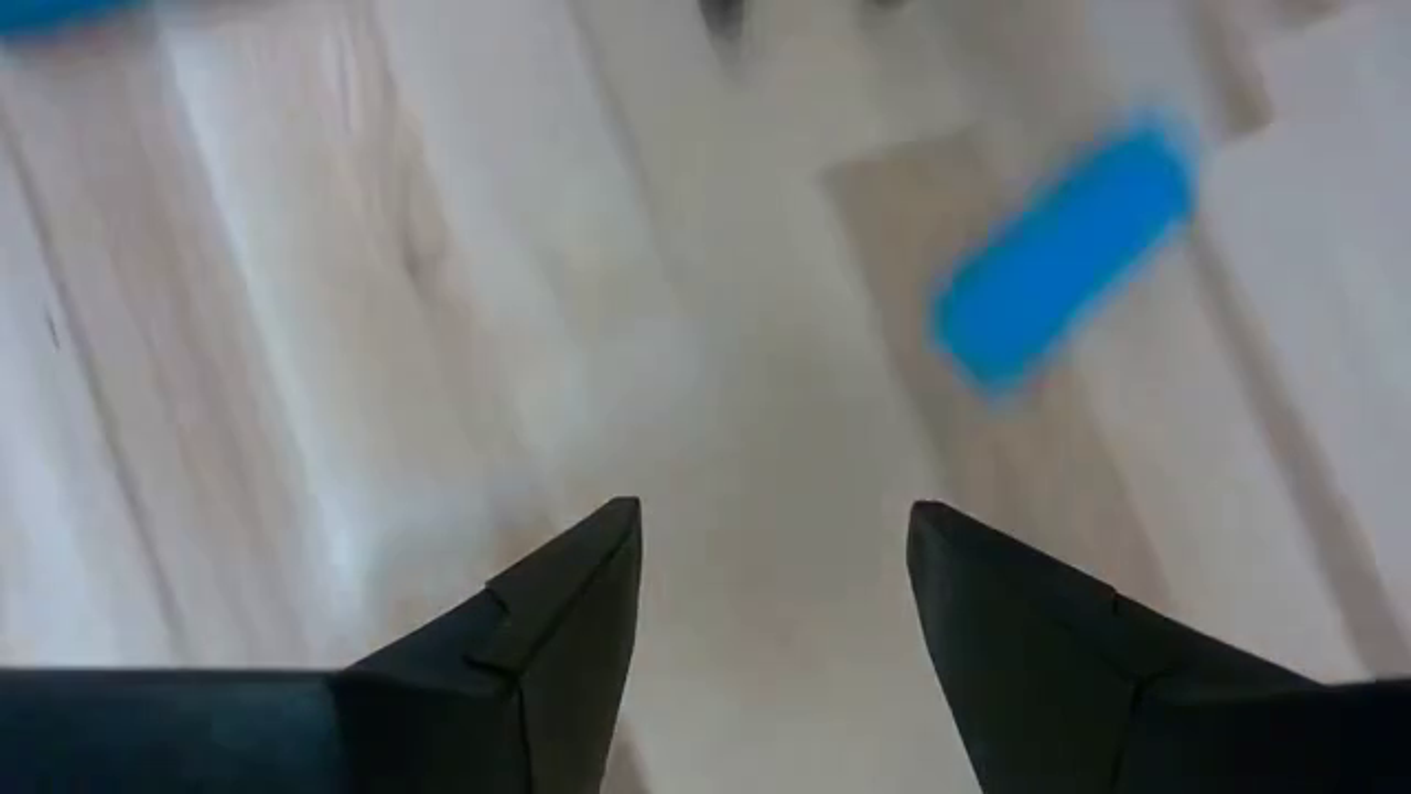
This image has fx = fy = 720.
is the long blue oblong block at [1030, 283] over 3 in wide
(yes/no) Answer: no
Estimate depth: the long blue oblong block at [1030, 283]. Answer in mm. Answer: 178
